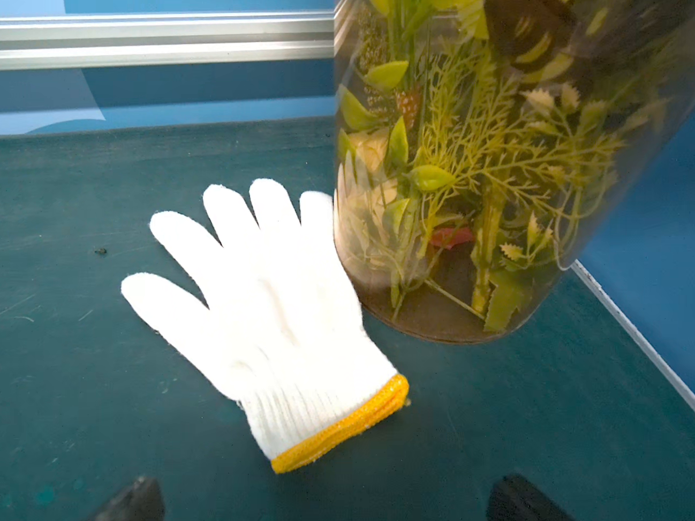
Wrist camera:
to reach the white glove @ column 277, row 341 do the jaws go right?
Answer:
no
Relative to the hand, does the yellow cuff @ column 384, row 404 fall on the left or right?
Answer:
right
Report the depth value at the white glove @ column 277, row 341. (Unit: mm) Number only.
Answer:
210
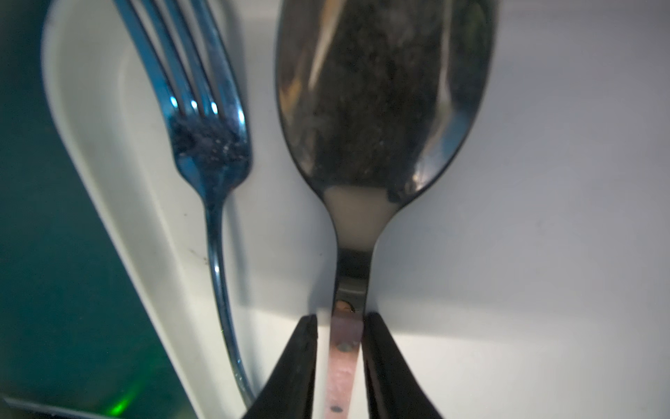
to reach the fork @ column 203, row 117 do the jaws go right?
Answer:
no
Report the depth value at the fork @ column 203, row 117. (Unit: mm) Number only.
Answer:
65
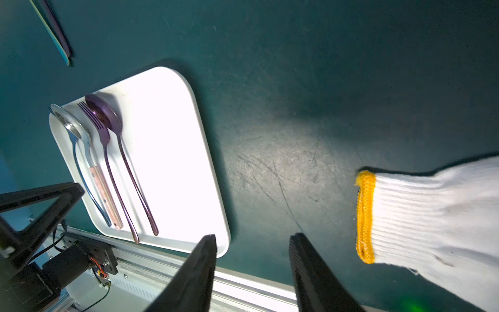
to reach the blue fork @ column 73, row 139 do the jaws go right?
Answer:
no
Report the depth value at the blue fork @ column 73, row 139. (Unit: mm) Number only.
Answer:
295
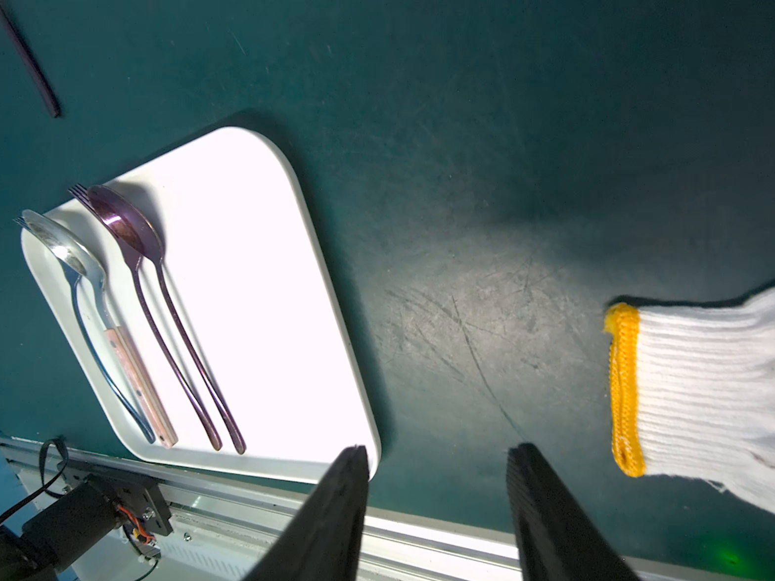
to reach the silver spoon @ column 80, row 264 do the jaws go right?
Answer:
no
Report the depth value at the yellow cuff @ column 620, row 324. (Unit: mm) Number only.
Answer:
142
